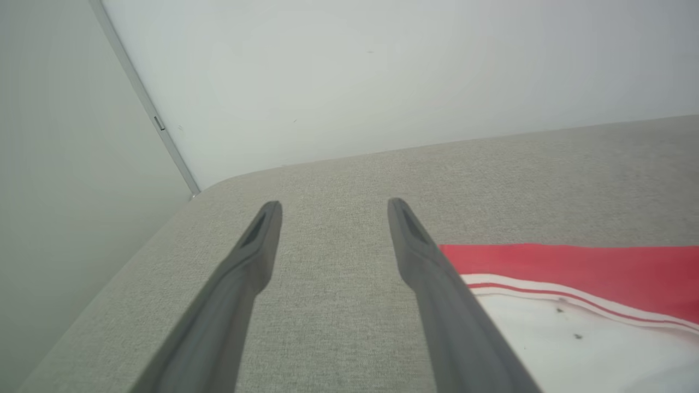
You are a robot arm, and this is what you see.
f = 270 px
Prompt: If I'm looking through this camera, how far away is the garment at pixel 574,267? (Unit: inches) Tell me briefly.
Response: Somewhere near 8.2 in.

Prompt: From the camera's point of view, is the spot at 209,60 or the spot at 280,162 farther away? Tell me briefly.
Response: The spot at 280,162 is the more distant one.

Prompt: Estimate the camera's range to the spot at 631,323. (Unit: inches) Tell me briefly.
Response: Its depth is about 6.9 in.

